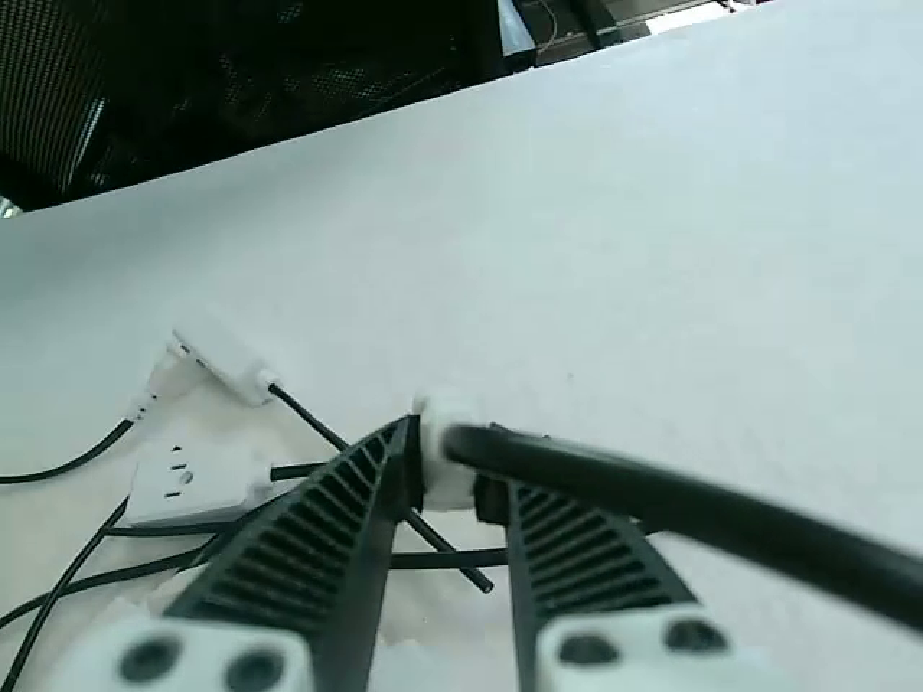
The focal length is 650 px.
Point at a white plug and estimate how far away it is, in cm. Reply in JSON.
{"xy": [204, 338], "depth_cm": 28.7}
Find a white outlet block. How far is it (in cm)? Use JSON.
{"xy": [183, 483], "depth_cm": 25.4}
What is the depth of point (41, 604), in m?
0.256
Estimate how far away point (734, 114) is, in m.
0.347
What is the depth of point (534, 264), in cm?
31.4
